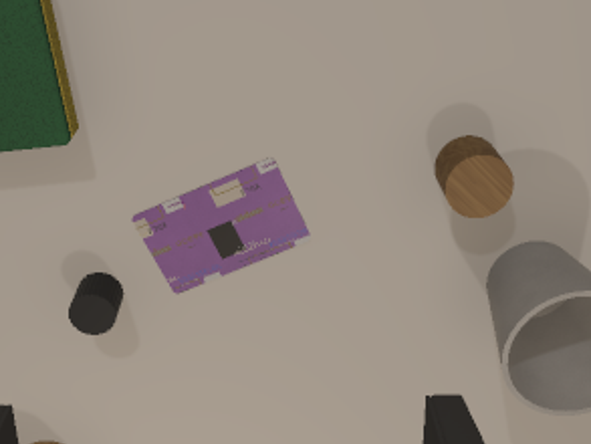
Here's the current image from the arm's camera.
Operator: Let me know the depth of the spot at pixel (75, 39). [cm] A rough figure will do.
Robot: Roughly 40 cm.
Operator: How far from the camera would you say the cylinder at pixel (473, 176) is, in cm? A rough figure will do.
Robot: Roughly 41 cm.
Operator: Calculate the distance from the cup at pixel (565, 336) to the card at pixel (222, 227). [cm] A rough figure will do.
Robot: Roughly 20 cm.
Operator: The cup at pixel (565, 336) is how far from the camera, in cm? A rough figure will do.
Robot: Roughly 46 cm.
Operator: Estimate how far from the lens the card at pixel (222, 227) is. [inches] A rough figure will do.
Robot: Roughly 18 in.
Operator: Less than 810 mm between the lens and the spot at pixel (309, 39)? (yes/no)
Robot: Yes.
